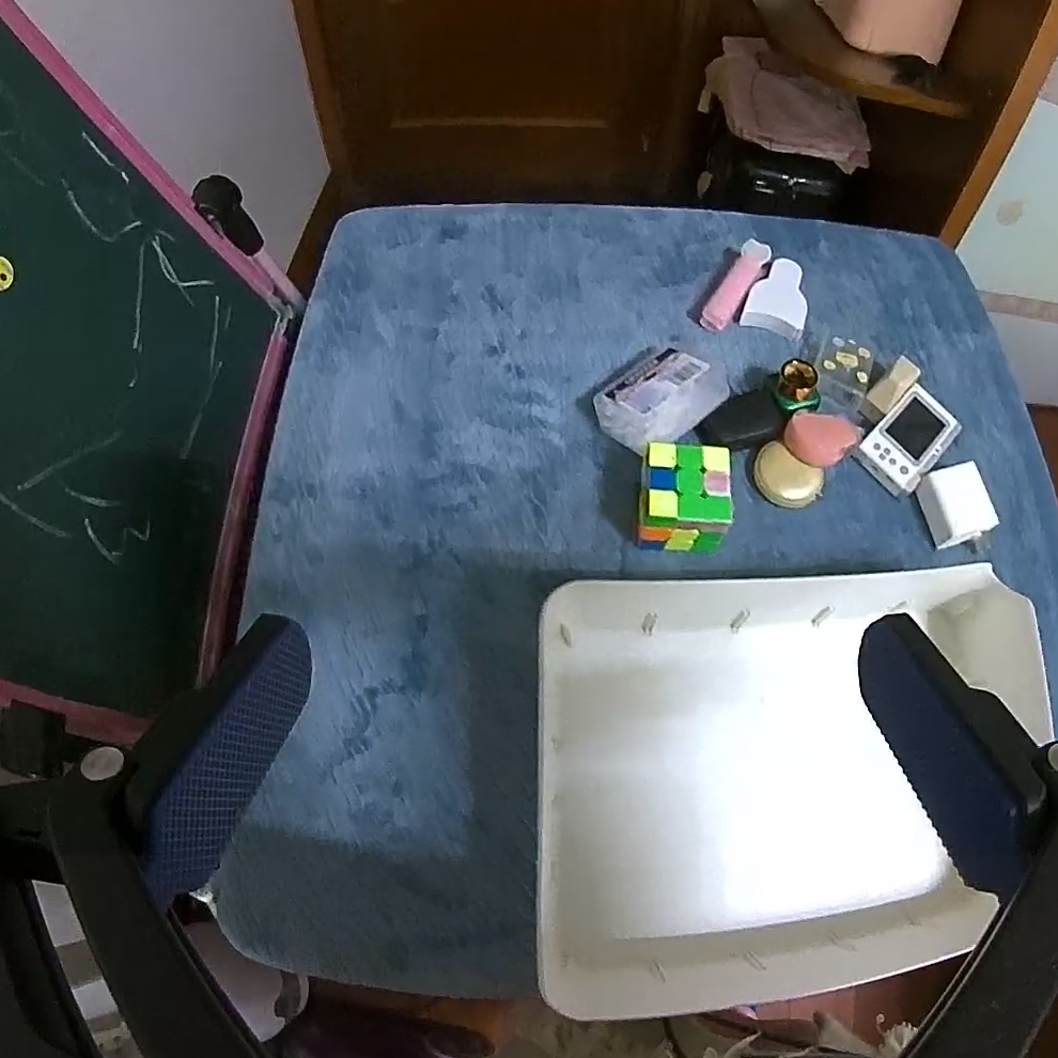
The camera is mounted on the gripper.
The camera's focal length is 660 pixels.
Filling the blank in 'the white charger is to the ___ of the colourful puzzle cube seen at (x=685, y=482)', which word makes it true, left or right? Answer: Right
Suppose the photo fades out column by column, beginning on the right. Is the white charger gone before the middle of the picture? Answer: Yes
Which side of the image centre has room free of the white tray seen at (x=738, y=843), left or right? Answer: Left
